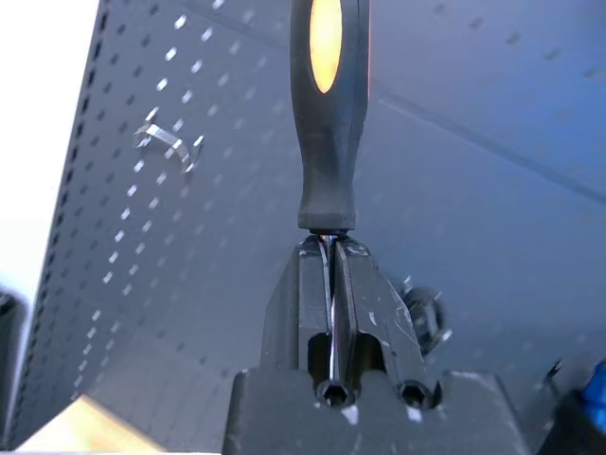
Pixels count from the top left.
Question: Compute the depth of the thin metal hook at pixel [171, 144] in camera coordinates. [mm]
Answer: About 306mm

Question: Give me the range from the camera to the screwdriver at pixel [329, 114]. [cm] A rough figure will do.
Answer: About 11cm

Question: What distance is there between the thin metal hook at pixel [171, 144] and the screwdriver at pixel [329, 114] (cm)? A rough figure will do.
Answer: About 23cm

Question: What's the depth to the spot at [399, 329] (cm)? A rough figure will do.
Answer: About 8cm

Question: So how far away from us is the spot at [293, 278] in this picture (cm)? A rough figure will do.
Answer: About 10cm

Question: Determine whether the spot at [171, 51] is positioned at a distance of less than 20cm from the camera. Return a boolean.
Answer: False

